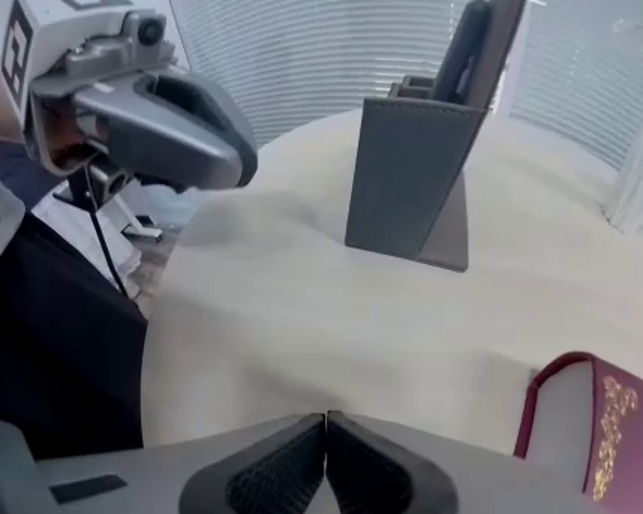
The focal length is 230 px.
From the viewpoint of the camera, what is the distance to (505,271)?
142 millimetres

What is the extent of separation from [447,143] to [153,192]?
1863 mm

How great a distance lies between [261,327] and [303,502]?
101mm

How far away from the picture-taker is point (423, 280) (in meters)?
0.146

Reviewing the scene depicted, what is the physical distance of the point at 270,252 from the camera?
185 millimetres

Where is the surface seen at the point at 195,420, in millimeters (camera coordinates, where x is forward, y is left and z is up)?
(98, 73, -90)

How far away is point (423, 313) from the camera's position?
128mm

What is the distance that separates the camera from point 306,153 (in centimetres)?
32.8

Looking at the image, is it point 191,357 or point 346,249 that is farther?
point 346,249

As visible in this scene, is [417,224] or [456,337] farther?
[417,224]

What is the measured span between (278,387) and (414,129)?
0.149m

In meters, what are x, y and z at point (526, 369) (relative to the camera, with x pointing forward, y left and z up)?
(0.092, -0.119, -0.059)

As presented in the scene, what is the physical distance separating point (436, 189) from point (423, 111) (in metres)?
0.042

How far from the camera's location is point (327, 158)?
306 millimetres

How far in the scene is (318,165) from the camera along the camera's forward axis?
0.292 m

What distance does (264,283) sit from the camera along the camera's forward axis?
162mm

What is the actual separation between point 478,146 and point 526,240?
240 millimetres

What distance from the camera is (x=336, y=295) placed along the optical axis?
0.146 meters

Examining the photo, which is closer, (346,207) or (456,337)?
(456,337)

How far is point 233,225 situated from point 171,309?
100 mm

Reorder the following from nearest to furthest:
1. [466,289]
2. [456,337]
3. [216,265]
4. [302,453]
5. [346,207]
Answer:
[302,453], [456,337], [466,289], [216,265], [346,207]

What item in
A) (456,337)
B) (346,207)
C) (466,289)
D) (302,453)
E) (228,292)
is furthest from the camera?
(346,207)

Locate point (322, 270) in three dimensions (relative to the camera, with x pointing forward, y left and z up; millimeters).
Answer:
(164, -1, -10)
